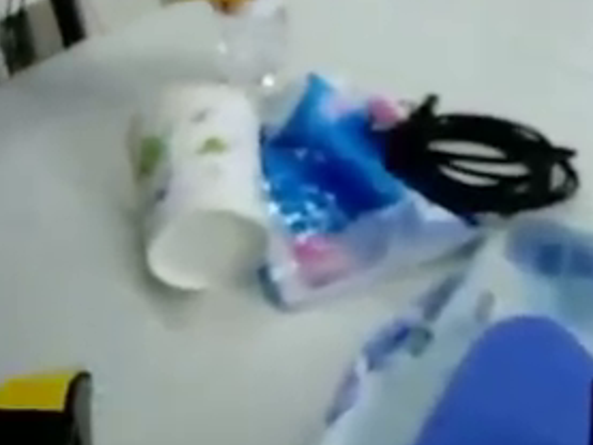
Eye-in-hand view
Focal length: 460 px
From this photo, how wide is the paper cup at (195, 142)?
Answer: roughly 5.2 cm
